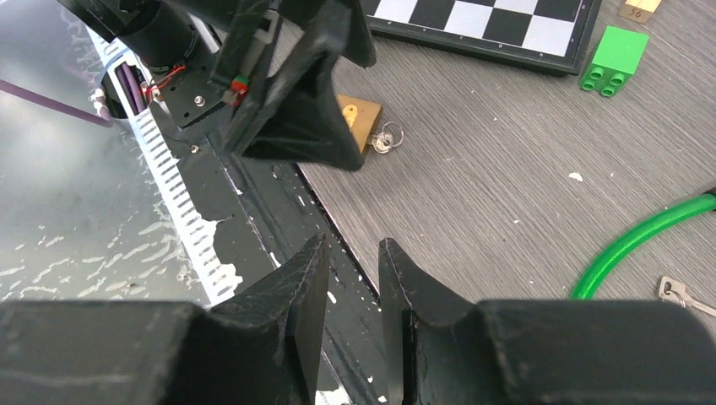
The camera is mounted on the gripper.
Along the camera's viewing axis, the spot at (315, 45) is 0.13 meters out.
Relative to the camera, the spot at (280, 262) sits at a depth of 0.32 meters.
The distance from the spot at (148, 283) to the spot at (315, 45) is 0.31 meters.
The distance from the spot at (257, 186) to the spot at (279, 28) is 0.19 meters.
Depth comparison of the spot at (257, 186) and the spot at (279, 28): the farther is the spot at (257, 186).
